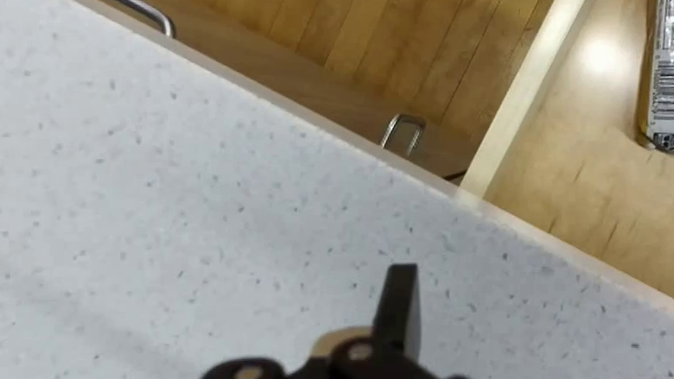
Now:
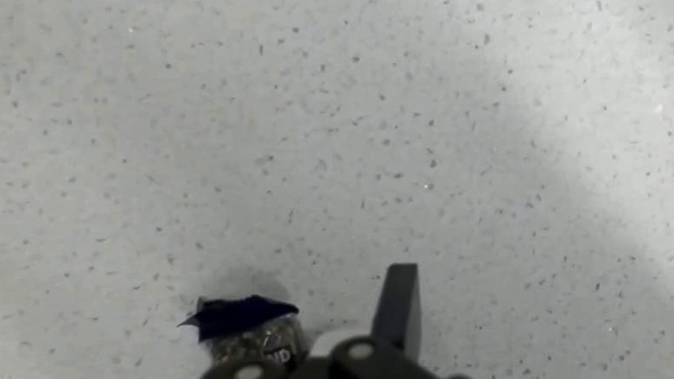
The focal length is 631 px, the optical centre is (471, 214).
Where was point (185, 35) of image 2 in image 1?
out of view
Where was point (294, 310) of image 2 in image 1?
out of view
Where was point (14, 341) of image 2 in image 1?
out of view
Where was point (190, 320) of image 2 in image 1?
out of view
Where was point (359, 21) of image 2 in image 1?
out of view
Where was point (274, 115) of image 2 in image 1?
out of view
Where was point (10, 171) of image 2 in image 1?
out of view
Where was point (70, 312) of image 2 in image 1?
out of view
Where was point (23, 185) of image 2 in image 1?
out of view
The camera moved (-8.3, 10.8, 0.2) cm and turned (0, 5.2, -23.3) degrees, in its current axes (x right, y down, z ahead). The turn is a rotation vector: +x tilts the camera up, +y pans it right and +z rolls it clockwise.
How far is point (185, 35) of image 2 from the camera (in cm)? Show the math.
Match in image 1: out of view, so can't triangulate
Estimated depth ≈ 25.1 cm
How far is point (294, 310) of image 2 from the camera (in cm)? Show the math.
Match in image 1: out of view, so can't triangulate
Estimated depth ≈ 24.5 cm
